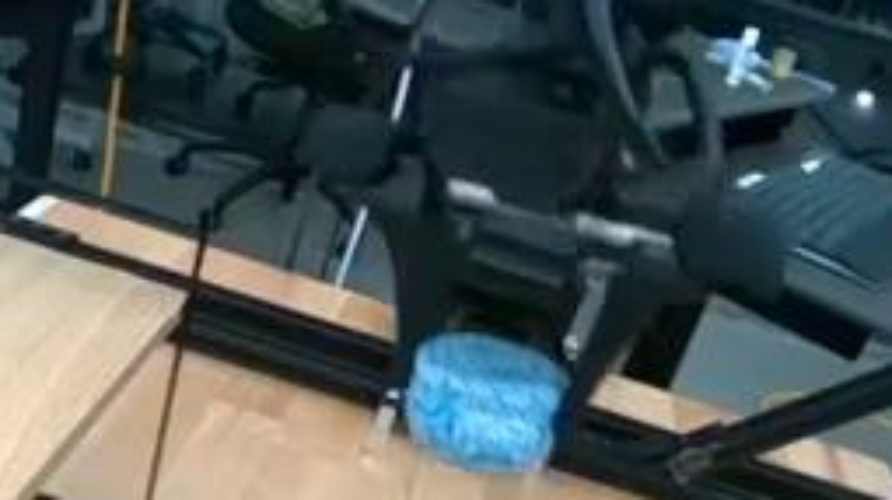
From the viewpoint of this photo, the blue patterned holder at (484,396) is 43 centimetres away.
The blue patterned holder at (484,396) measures 6 centimetres across.
